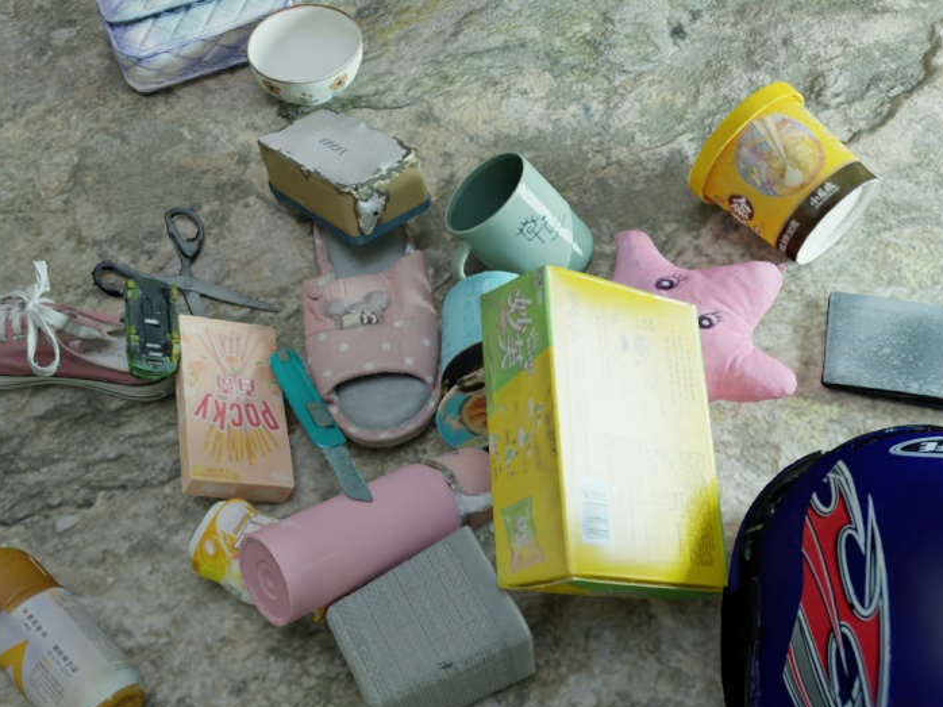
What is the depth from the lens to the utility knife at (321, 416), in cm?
93.2
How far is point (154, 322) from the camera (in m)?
0.974
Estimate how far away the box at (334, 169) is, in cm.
109.7
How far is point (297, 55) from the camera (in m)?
1.189
